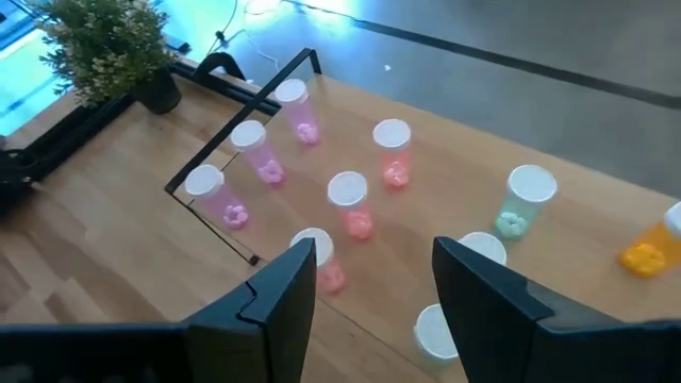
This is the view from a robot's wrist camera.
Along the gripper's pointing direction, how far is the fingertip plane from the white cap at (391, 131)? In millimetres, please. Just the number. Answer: 150
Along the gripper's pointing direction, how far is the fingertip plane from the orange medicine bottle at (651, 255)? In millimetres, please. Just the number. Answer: 93
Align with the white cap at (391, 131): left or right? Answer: right
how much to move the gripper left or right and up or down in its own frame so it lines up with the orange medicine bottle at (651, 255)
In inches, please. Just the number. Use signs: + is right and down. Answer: (7.1, 2.3)
